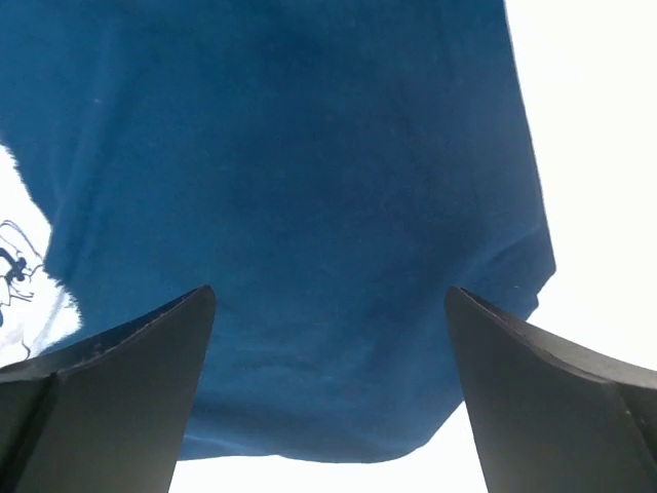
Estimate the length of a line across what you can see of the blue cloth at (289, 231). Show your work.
Actual span ≈ 26.9 cm
Opposite edges: (52, 231), (547, 231)
Span in pixels = 547 - 52 = 495 px
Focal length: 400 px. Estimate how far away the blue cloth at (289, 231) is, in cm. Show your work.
Depth = focal length · actual span / span in pixels = 400 · 26.9 / 495 = 21.7 cm
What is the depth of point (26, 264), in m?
0.246
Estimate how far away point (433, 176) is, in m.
0.190
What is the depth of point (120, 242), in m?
0.229
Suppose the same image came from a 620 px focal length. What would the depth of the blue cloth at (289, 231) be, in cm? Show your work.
Depth = focal length · actual span / span in pixels = 620 · 26.9 / 495 = 33.7 cm
